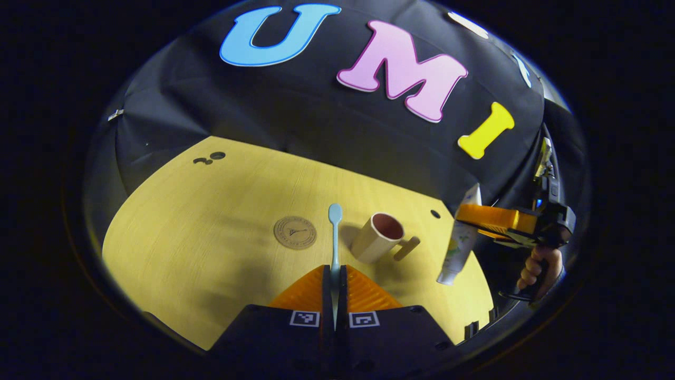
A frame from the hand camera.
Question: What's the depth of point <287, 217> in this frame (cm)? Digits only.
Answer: 35.9

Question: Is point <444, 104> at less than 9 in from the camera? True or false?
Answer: false

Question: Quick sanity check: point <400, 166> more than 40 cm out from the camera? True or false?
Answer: true

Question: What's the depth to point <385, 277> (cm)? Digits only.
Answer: 30.2

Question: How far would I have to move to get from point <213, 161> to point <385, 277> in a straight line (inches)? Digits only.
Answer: 23.3

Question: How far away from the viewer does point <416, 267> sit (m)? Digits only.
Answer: 0.358

